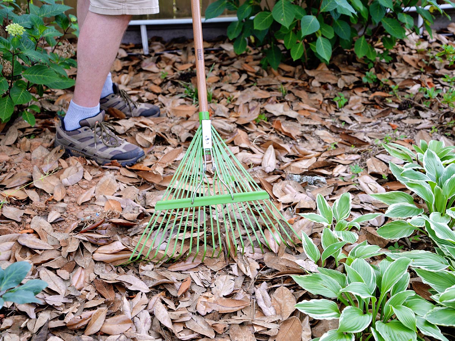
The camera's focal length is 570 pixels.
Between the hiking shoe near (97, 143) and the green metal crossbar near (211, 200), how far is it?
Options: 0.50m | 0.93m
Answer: 0.50m
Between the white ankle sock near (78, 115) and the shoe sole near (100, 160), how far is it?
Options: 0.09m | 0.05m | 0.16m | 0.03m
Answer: 0.16m
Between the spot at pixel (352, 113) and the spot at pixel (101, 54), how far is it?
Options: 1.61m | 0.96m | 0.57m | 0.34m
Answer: 0.96m
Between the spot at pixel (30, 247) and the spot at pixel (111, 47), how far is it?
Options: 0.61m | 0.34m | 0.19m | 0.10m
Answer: 0.61m
